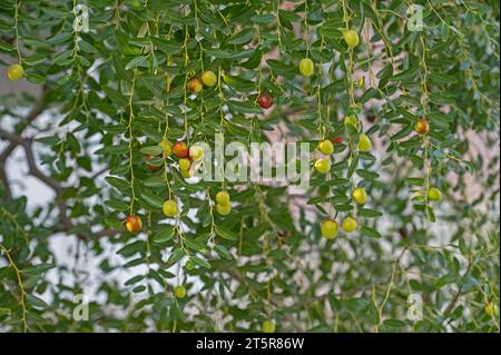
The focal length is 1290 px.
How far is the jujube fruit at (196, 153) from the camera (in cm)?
182.7
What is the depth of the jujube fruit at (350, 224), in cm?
198.5
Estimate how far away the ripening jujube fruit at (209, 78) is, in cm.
186.4
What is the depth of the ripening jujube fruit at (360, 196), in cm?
194.9
